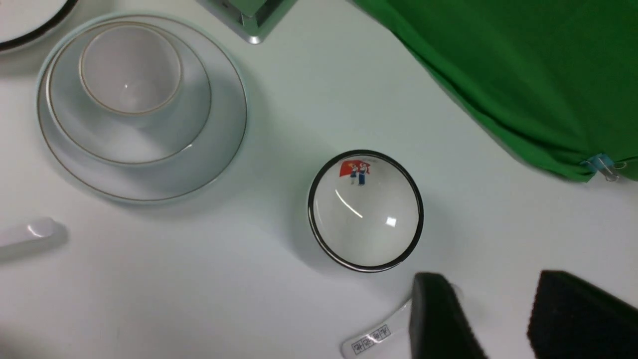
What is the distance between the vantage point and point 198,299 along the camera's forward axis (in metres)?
0.406

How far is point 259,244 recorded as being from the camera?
43.1 centimetres

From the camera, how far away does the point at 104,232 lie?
1.293 feet

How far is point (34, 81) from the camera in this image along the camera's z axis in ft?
1.317

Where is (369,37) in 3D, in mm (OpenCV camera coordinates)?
(47, -170, 512)

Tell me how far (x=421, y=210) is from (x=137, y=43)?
0.294 metres

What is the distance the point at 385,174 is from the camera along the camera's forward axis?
0.436m

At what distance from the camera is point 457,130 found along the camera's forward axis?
0.521 m

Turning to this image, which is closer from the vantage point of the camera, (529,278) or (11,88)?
(11,88)

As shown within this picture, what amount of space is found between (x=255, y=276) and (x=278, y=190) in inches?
3.38

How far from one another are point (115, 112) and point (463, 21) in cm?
34.4

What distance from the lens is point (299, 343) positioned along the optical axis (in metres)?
0.423

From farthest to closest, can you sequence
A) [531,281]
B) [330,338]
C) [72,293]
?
[531,281], [330,338], [72,293]

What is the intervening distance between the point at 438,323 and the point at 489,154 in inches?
18.68

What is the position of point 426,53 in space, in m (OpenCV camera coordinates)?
(0.113, -0.153, 0.517)

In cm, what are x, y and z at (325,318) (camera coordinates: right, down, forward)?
(-0.3, 12.6, 43.5)

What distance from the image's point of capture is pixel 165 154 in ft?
1.351

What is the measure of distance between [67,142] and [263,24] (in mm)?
222

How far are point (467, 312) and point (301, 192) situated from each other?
0.713ft

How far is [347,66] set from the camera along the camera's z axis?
1.629 ft

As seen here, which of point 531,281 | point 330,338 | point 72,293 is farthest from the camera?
point 531,281

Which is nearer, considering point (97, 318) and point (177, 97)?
point (97, 318)

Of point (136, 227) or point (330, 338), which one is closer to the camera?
point (136, 227)
